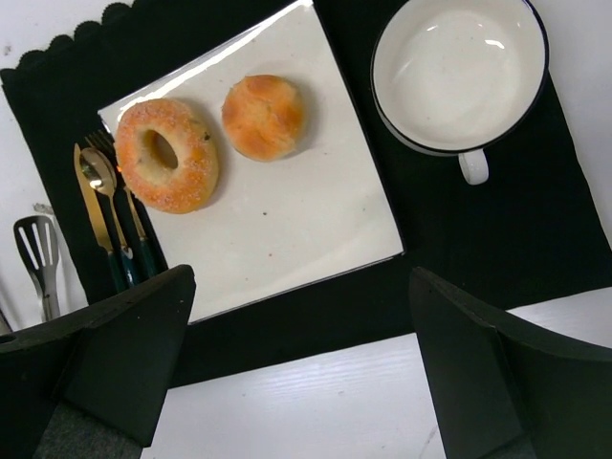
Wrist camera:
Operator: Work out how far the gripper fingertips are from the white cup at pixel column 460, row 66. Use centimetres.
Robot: About 21.4 centimetres.
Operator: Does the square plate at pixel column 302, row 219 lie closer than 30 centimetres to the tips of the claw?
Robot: Yes.
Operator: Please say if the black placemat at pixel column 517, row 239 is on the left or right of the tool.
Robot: Right, as far as I can tell.
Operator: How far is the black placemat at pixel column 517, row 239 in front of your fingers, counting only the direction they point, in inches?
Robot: 3.7 inches along the approach axis.
